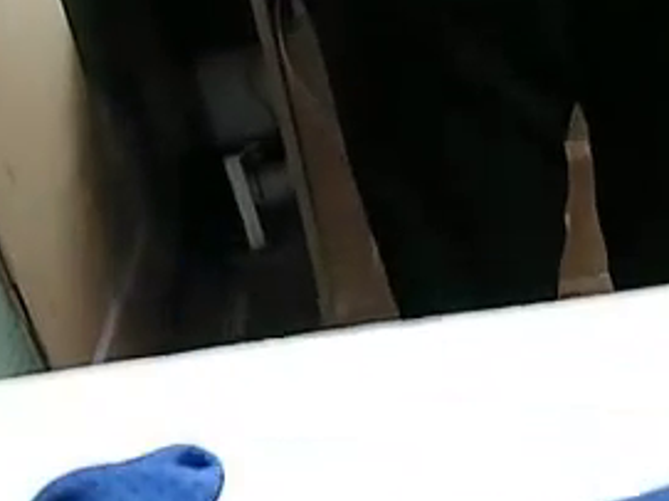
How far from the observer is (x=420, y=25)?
932 mm

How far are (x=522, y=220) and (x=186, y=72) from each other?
57.14 inches

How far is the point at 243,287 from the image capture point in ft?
7.251

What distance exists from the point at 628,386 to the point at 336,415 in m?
0.130

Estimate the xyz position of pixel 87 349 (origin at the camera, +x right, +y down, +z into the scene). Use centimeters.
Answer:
(-41.2, 16.3, 183.1)

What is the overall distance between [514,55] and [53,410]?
52.7 cm

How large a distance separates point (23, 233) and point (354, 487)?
50.86 inches

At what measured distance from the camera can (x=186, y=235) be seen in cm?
242.2

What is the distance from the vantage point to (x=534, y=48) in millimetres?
939

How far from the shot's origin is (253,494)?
0.490 metres

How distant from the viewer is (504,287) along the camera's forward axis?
108.7 cm

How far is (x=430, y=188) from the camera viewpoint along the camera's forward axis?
40.34 inches

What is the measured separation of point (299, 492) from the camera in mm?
488

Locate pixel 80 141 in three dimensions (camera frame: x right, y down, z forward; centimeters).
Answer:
(-44.4, -19.1, 194.6)

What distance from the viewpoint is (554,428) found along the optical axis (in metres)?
0.495

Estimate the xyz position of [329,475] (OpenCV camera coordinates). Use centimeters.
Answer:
(-0.2, 10.0, 49.4)
